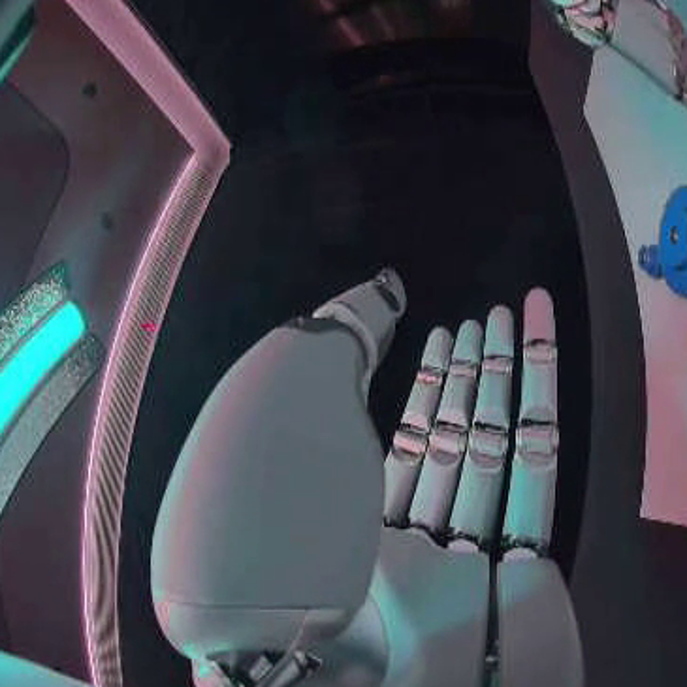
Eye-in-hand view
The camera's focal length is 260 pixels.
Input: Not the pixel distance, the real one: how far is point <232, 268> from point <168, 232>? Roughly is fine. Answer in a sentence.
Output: Measured point to point, point <232, 268> and point <168, 232> are 62cm apart.
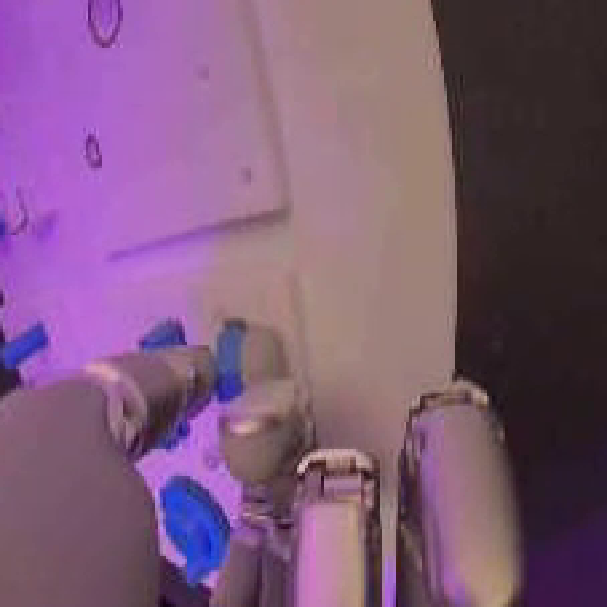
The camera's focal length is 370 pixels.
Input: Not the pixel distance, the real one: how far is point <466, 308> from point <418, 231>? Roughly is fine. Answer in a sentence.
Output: Measured point to point, point <466, 308> and point <418, 231> are 2cm apart.
